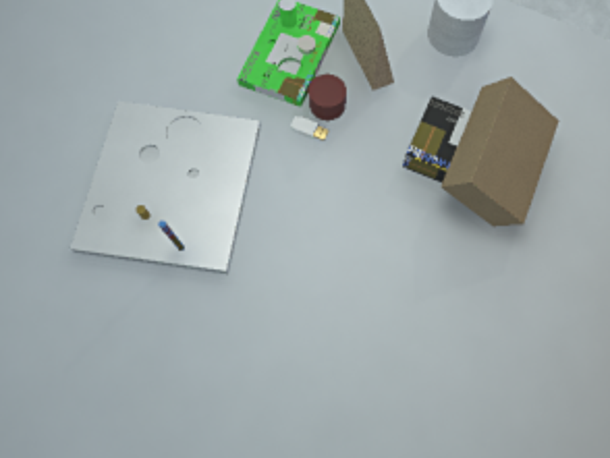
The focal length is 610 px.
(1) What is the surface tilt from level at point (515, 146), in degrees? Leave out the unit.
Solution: 33
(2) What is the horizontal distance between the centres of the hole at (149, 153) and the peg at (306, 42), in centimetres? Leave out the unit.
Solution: 20
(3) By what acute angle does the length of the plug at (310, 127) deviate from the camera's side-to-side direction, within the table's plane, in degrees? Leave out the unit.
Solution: 24
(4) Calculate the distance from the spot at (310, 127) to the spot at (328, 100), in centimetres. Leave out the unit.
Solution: 3
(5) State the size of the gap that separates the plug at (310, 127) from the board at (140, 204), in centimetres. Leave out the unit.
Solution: 3
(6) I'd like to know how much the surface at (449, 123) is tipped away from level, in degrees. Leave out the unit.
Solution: 0
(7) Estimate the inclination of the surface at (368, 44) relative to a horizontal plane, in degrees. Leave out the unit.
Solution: 89
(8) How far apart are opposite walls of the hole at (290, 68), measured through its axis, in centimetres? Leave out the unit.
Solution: 3
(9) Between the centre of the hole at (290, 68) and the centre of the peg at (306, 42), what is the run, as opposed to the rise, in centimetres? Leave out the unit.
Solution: 3
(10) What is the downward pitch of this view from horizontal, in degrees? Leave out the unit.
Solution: 72
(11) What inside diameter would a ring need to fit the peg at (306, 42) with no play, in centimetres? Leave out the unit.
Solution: 2
